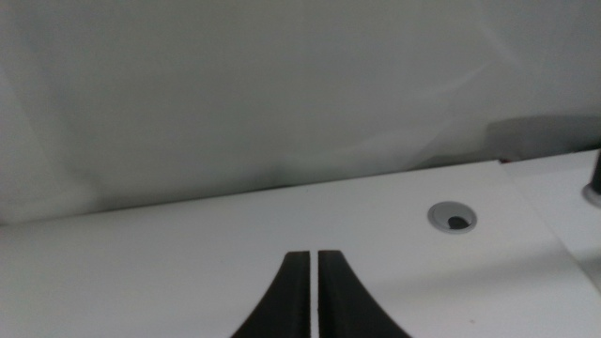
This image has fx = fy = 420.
Need to know how much deeper the point at (528, 118) is than the point at (573, 224). (in cm)

Approximately 12.0 cm.

What's the z-distance of the point at (162, 43) from the camera, in cm?

Approximately 47.7 cm.

The point at (309, 111) is how far from the camera, in cm?

Approximately 55.7 cm.

how far is it the point at (573, 224) to the point at (528, 118)
(in cm)

Approximately 18.5 cm.

For this image, determine the depth of the point at (516, 34). (in cm)

Approximately 53.9 cm.

